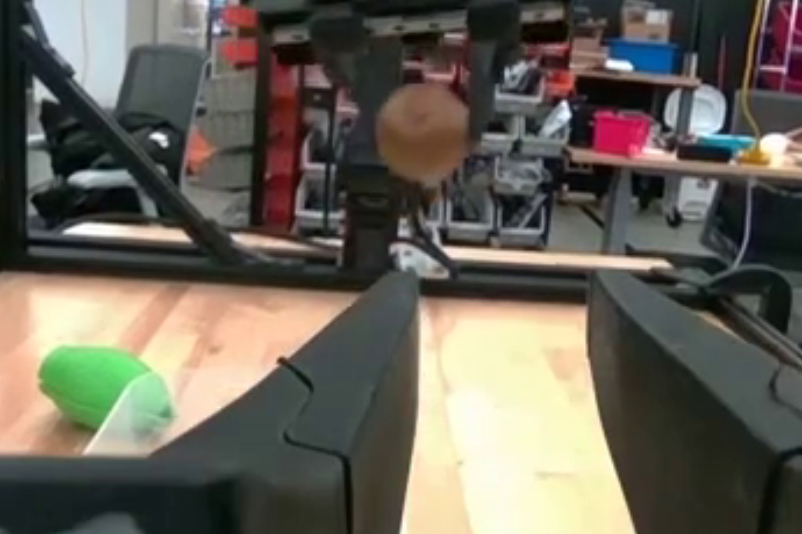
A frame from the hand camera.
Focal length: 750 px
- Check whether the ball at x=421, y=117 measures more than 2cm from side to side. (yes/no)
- Yes.
